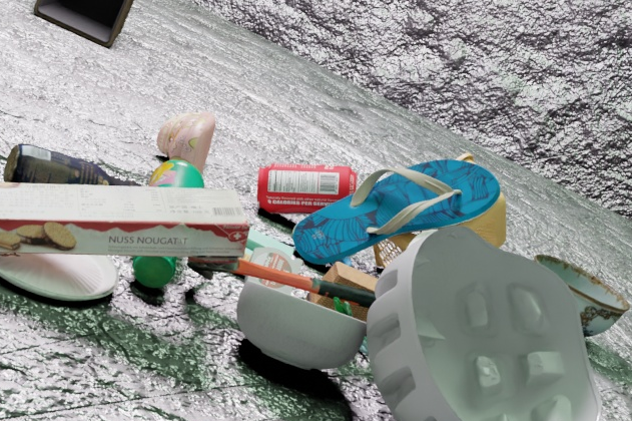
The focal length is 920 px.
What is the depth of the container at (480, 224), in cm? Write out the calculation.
Edges: (474, 163), (376, 267)
True size ≈ 20.9 cm
Apparent size = √((474 - 376)² + (267 - 163)²) = 143 px
Depth = focal length × true size / apparent size = 920 × 20.9 / 143 = 134.5 cm
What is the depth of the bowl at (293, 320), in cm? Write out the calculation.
Edges: (237, 306), (358, 349)
True size ≈ 13.1 cm
Apparent size = √((358 - 237)² + (349 - 306)²) = 128 px
Depth = focal length × true size / apparent size = 920 × 13.1 / 128 = 94.2 cm
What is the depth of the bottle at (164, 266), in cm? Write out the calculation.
Edges: (183, 160), (143, 287)
True size ≈ 15.2 cm
Apparent size = √((183 - 143)² + (287 - 160)²) = 133 px
Depth = focal length × true size / apparent size = 920 × 15.2 / 133 = 105.1 cm
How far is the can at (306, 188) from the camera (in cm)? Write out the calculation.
Edges: (257, 185), (356, 189)
True size ≈ 14.6 cm
Apparent size = √((356 - 257)² + (189 - 185)²) = 99 px
Depth = focal length × true size / apparent size = 920 × 14.6 / 99 = 135.7 cm
